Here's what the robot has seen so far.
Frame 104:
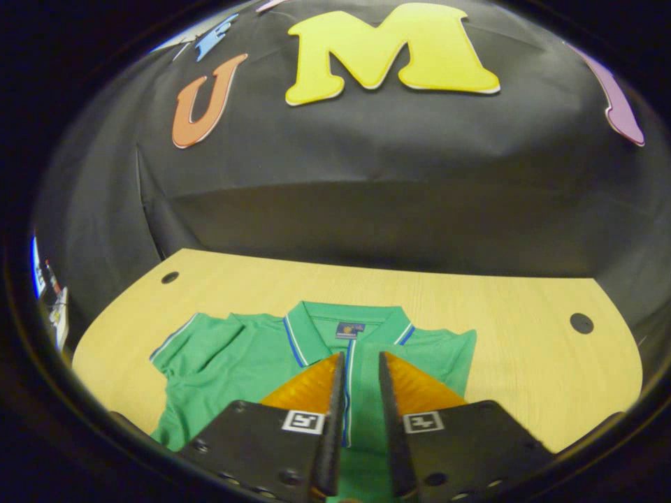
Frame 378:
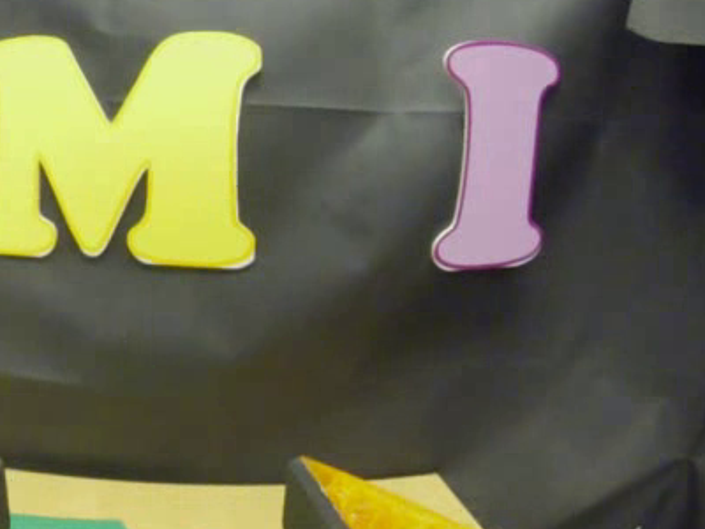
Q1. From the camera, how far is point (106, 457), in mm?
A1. It's 670 mm away.

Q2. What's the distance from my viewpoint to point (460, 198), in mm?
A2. 698 mm.

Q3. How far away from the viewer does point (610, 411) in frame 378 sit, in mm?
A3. Depth: 764 mm.

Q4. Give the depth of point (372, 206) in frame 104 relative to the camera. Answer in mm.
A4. Looks like 346 mm.

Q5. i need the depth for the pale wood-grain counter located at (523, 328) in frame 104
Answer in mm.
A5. The pale wood-grain counter located at (523, 328) in frame 104 sits about 213 mm away.

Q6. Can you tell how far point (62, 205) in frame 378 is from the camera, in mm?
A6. Maybe 594 mm.

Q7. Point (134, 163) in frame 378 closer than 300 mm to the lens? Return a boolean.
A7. false

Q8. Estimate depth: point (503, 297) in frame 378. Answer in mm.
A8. It's about 752 mm away.

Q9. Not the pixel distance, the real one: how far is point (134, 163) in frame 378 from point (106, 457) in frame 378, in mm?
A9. Somewhere around 445 mm.

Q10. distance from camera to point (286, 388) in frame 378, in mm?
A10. The depth is 708 mm.

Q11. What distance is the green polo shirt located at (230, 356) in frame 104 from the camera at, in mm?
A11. I'd say 237 mm.

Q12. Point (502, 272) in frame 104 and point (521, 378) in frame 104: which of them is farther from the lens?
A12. Point (502, 272) in frame 104 lies farther out.

